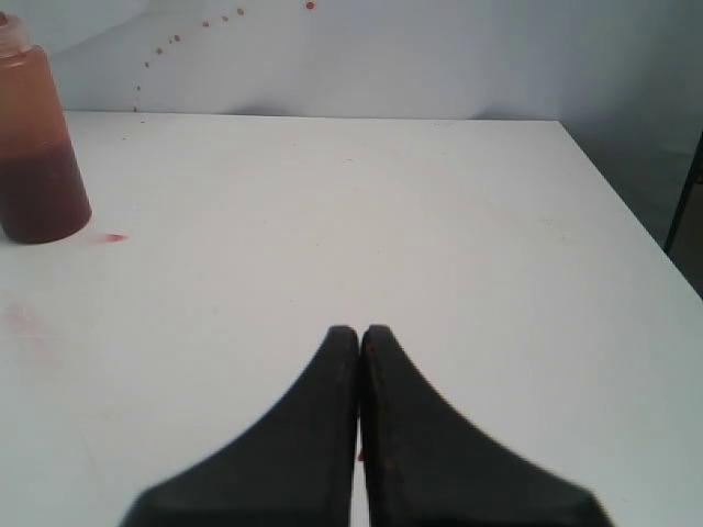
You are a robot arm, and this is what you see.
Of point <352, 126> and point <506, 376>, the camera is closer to point <506, 376>.
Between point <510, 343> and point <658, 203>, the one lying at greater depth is point <658, 203>.
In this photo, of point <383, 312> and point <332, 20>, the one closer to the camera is point <383, 312>.
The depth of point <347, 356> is ten centimetres.
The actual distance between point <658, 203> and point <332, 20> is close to fifty-five centimetres.
